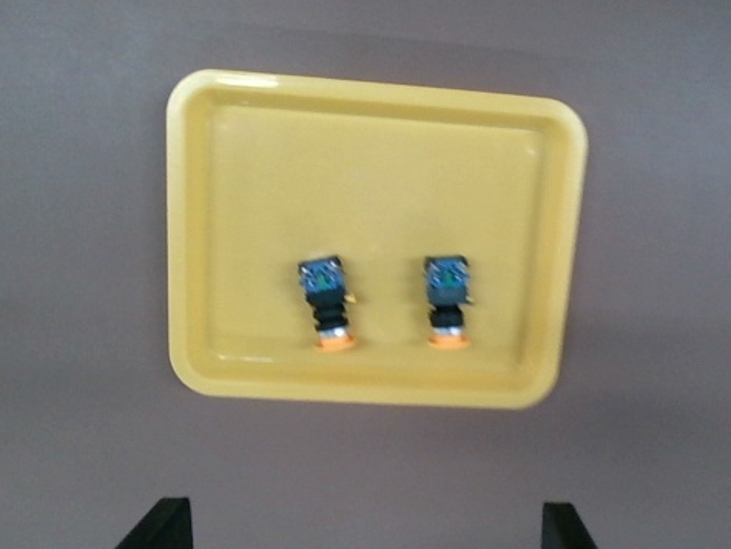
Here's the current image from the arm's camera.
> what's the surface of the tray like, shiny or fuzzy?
smooth and a bit shiny
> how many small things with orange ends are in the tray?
two of them
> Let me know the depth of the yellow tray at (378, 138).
The camera depth at the yellow tray at (378, 138) is 50.4 cm.
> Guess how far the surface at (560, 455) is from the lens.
The camera is separated from the surface at (560, 455) by 54.6 cm.
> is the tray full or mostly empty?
the tray is mostly empty.
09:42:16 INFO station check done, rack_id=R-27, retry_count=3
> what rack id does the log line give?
the rack id is R-27.
